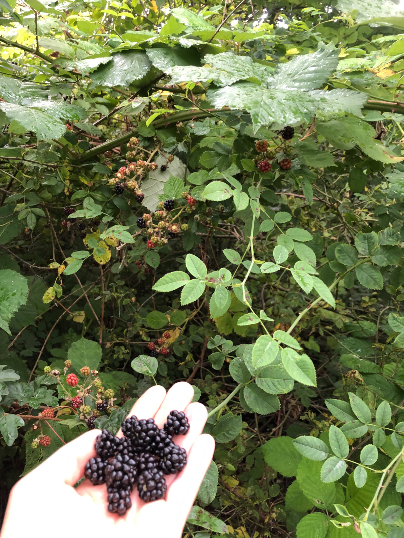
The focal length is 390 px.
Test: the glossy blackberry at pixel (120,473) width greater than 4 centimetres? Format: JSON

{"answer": false}

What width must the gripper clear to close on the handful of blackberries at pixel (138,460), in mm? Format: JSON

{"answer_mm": 74}

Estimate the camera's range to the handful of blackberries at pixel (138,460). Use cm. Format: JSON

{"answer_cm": 25.7}

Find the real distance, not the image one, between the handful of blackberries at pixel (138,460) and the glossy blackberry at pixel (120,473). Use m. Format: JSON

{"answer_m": 0.017}

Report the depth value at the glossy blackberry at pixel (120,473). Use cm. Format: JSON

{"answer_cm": 24.3}

